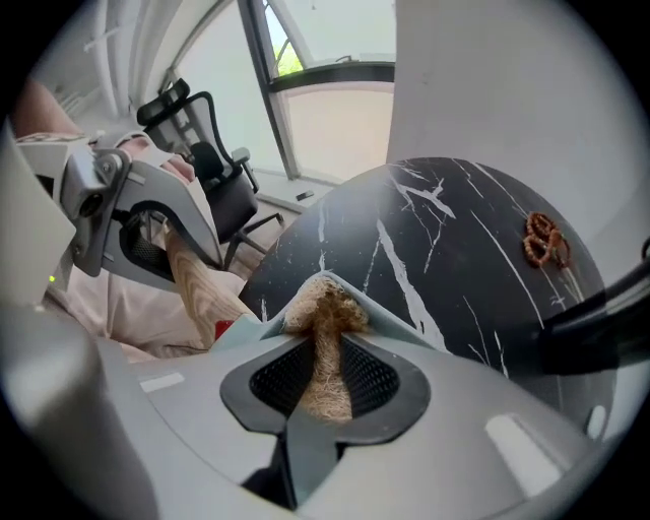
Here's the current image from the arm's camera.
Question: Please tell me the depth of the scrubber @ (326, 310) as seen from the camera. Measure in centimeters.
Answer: approximately 10.4 cm

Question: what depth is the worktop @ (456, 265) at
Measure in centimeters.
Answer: approximately 12.7 cm

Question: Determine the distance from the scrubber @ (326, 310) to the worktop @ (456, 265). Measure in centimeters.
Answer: approximately 13.6 cm

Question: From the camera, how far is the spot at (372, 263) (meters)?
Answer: approximately 0.142 m

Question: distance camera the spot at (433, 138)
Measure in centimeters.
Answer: approximately 40.0 cm

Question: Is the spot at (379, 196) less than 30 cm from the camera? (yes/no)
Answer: yes

